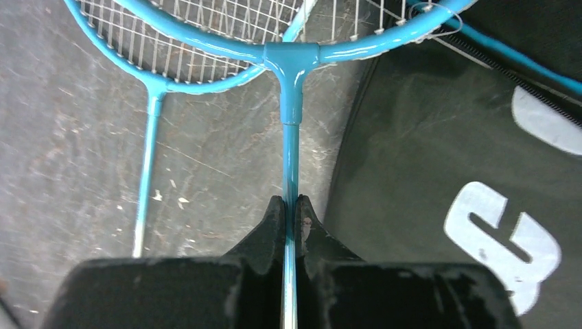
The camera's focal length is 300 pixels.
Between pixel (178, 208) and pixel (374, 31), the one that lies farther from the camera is pixel (178, 208).
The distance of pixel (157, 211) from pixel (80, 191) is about 8.1cm.
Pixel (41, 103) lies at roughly 25.7cm from the camera.
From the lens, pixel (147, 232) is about 28.6cm away.
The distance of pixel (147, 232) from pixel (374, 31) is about 26.5cm.
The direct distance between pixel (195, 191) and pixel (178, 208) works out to 2.6cm.
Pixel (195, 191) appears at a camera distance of 25.9cm.
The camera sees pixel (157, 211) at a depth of 27.4cm.
